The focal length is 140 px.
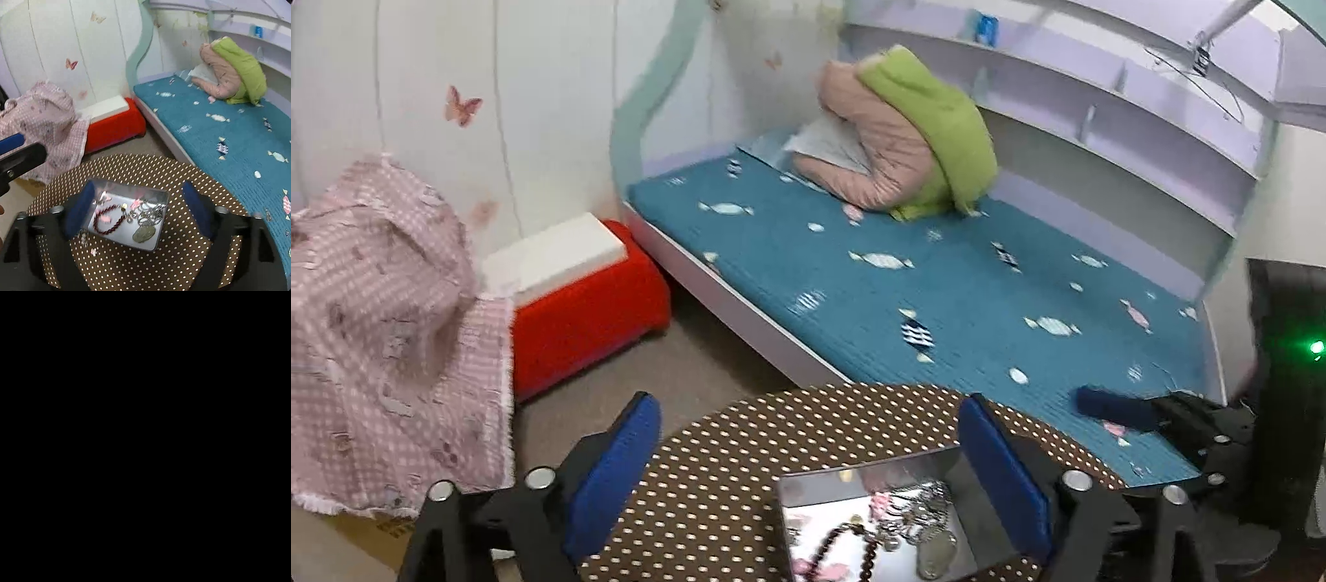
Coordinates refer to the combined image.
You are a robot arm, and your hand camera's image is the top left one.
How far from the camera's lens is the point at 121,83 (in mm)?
1321

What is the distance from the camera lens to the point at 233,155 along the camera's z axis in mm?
619

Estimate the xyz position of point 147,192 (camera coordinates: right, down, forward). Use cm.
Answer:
(0.3, 7.4, 21.3)

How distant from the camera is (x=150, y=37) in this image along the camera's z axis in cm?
106.2

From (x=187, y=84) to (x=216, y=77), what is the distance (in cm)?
34.0

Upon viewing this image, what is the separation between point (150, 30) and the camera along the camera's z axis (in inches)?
39.81

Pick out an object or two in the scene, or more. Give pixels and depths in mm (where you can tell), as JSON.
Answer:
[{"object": "shiny metal tray", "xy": [128, 235], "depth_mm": 208}, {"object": "round pendant", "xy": [144, 234], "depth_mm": 205}, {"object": "pink charm", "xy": [93, 251], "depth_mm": 182}, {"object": "brown polka-dot round table", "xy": [139, 266]}, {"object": "dark red bead bracelet", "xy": [108, 220]}]

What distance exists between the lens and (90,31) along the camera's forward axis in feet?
2.787

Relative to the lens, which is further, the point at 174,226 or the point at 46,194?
the point at 46,194

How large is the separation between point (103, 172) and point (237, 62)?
118.9 centimetres

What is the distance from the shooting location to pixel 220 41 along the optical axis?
0.790 metres

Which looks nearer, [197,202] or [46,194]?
[197,202]

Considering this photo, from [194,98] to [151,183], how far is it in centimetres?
98.1

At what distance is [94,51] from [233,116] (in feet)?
4.237

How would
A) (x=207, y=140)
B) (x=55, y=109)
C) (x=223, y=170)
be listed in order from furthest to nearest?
(x=55, y=109), (x=207, y=140), (x=223, y=170)

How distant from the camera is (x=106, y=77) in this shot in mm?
1220

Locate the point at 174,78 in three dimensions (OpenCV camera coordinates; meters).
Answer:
(0.328, -0.722, 1.365)

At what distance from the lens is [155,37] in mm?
1086
